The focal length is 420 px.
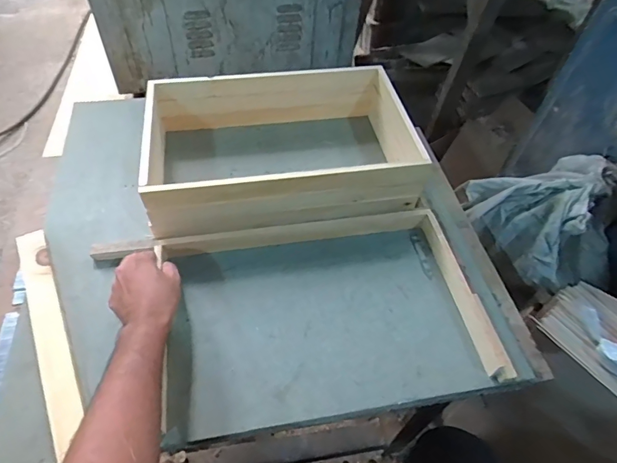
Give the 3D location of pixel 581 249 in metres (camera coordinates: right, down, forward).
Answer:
(0.447, 0.029, 0.693)

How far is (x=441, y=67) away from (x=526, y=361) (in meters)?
1.021

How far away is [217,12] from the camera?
119.5cm

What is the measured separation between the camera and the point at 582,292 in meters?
0.670

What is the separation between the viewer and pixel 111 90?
1.392 meters

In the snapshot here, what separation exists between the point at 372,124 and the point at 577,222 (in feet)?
1.204

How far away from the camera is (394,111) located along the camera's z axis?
26.17 inches

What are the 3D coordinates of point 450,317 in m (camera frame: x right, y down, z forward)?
(0.180, 0.110, 0.536)

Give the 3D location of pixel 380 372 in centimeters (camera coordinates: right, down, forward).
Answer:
(8.4, 16.6, 49.6)

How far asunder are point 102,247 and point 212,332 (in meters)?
0.197

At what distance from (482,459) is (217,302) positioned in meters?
0.418

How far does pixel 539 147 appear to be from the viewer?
88.5cm

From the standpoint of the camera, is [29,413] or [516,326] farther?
[516,326]

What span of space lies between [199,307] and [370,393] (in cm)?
23.3

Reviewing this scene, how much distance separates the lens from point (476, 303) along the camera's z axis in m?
0.527

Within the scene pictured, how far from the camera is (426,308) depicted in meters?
0.544

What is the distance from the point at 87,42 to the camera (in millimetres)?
1691

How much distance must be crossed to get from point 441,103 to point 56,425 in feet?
4.001

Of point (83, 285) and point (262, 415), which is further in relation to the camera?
point (83, 285)

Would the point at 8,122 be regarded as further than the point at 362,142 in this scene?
Yes

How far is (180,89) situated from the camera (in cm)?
65.9

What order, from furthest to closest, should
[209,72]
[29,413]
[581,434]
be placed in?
[209,72]
[581,434]
[29,413]

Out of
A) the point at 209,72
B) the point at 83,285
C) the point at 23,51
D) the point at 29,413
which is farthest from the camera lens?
the point at 23,51
